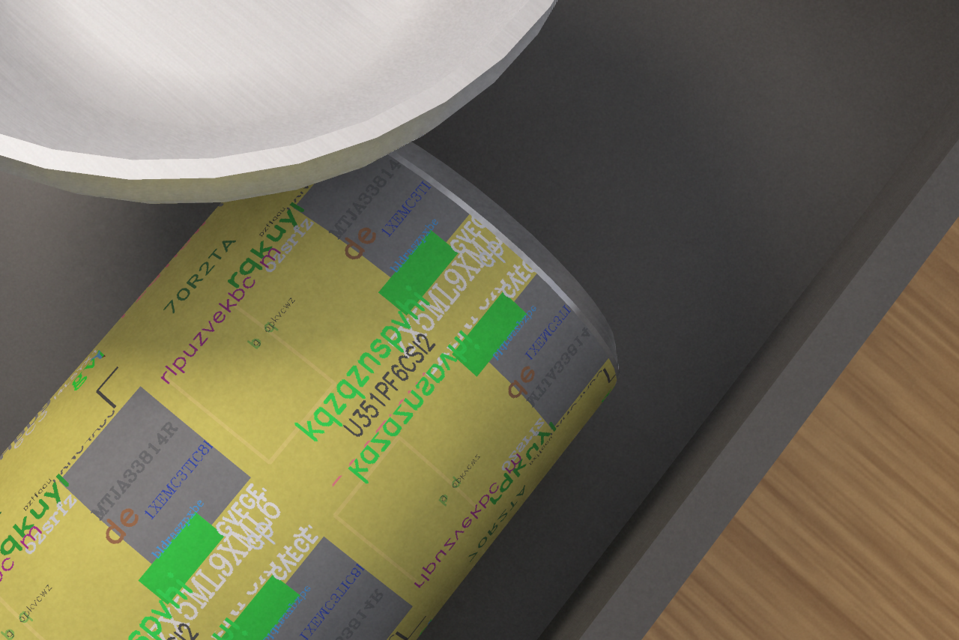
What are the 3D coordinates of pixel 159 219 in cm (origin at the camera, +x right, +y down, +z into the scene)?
(-6.6, -2.1, 28.7)

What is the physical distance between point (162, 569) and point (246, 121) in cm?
7.3

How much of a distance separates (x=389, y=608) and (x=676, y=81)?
0.137 m

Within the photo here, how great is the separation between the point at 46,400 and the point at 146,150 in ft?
0.274

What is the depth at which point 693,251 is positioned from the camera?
0.944ft

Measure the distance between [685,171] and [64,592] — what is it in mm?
155

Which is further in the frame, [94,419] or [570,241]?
[570,241]

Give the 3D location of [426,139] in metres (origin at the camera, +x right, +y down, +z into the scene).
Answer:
(-0.011, -0.038, 0.291)

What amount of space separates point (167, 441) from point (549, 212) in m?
0.111

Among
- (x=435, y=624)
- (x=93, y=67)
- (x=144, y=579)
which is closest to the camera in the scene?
(x=144, y=579)

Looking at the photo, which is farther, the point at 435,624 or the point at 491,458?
the point at 435,624

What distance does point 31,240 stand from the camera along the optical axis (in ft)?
0.935

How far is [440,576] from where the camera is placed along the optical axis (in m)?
0.223

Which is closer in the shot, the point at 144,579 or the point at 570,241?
the point at 144,579

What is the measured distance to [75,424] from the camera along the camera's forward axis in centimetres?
21.3

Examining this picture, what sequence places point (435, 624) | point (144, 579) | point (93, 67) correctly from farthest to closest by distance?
point (435, 624) → point (93, 67) → point (144, 579)

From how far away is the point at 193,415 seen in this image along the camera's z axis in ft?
0.675

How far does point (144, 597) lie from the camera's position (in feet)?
0.653

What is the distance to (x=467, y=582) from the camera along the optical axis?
27.3 cm

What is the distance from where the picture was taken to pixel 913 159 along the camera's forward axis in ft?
0.890

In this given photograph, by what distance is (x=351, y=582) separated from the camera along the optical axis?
20.9 centimetres

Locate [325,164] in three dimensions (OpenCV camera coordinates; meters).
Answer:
(-0.021, -0.021, 0.189)

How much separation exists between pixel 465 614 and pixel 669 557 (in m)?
0.078
